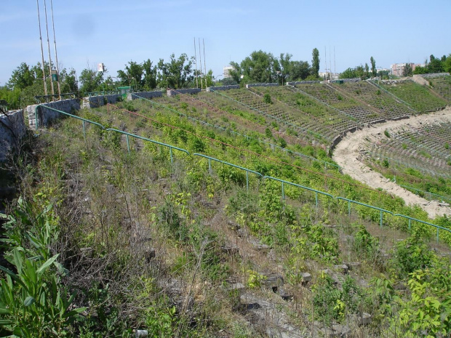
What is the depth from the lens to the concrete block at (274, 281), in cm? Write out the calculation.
Edges: (262, 281), (283, 281)
Real span parallel to the image plane: about 33.2 cm
Apparent span = 283 - 262 = 21 px
Focal length: about 400 px
Depth = focal length * real span / apparent span = 400 * 33.2 / 21 = 632.4 cm
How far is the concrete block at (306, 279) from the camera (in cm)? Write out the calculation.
Edges: (305, 272), (305, 285)
Real span parallel to the image plane: about 23.0 cm
Apparent span = 285 - 272 = 13 px
Depth = focal length * real span / apparent span = 400 * 23.0 / 13 = 707.7 cm
